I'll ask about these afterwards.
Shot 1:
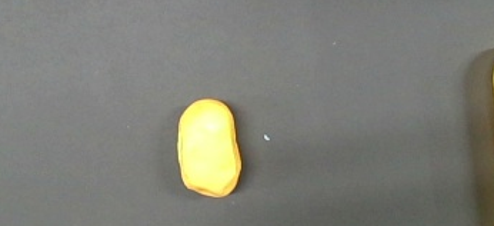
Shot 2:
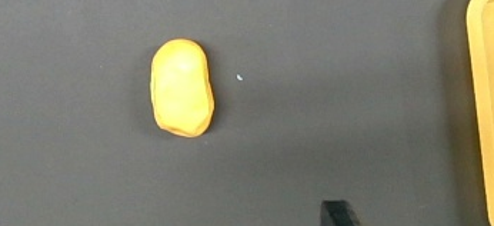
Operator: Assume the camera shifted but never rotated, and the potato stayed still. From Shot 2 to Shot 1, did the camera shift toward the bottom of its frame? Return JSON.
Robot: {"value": "no"}
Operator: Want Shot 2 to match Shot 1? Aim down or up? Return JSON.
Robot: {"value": "up"}
